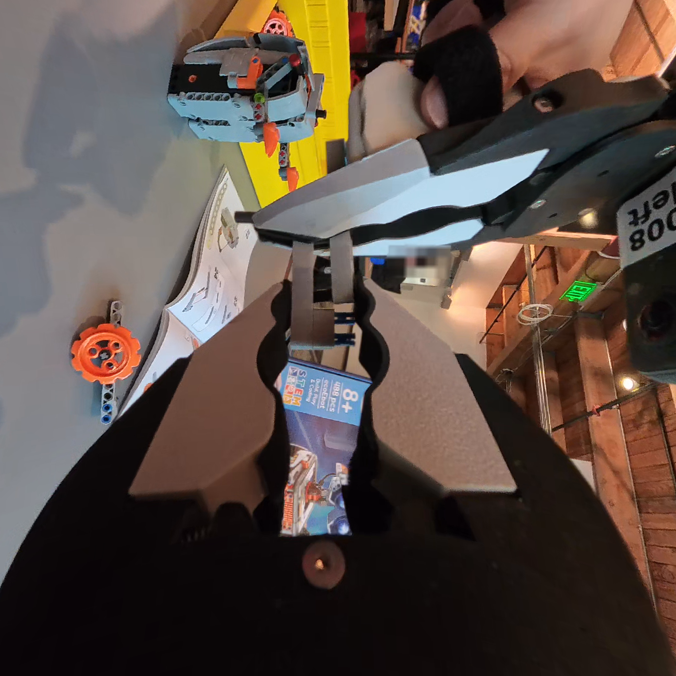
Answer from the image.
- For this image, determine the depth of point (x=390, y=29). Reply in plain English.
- In camera coordinates, point (x=390, y=29) has a depth of 131.5 cm.
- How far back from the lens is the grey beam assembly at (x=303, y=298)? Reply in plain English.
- The camera is separated from the grey beam assembly at (x=303, y=298) by 12.9 cm.
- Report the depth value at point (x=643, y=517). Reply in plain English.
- In this image, the depth of point (x=643, y=517) is roughly 359.9 cm.
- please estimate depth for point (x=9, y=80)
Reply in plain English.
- Along the camera's viewing axis, point (x=9, y=80) is 16.7 cm out.
